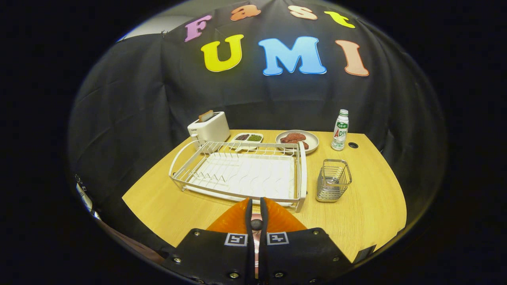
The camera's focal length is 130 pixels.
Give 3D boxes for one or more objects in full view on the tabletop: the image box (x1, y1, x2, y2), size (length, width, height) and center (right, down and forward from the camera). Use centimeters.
- metal wire basket: [316, 159, 352, 202]; [19.5, 9.6, 8.2]; [23.6, 10.0, 30.9] cm
- white dish rack: [169, 142, 307, 212]; [51.8, 35.6, 8.7]; [-9.9, 7.0, 44.8] cm

